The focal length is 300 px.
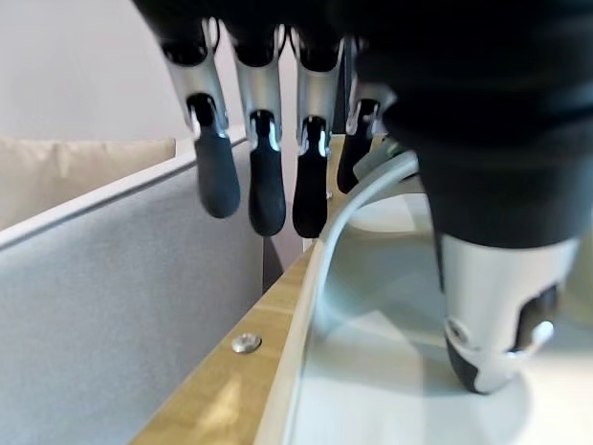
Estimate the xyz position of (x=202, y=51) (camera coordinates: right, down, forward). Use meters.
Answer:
(-0.032, -0.059, 0.109)

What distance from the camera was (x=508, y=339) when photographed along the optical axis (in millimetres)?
81

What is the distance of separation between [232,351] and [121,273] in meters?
0.334

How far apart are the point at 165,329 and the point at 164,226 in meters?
0.163

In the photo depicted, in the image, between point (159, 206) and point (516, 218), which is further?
point (159, 206)

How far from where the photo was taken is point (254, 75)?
136 millimetres

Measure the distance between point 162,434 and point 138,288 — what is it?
365 mm

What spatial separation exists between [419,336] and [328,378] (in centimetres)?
5.0

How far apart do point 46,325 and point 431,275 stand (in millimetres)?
410

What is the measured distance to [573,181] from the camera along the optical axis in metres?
0.054

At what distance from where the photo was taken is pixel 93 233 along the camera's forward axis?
36.2cm

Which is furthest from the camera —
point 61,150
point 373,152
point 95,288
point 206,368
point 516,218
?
point 61,150

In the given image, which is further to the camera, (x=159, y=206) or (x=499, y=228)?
(x=159, y=206)

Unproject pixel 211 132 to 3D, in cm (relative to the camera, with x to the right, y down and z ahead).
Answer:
(-3.7, -3.9, 13.7)

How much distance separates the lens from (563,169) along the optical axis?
5.2cm

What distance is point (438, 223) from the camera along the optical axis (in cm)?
7.4

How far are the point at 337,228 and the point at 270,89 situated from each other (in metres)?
0.070

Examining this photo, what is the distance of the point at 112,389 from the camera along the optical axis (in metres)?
0.415

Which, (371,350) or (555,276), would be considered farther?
(371,350)

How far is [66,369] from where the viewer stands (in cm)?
36.8

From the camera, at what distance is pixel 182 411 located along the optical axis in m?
0.104

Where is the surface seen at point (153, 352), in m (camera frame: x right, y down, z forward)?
(-0.216, 0.197, 0.451)

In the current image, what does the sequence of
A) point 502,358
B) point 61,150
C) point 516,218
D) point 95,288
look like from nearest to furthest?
point 516,218 → point 502,358 → point 95,288 → point 61,150
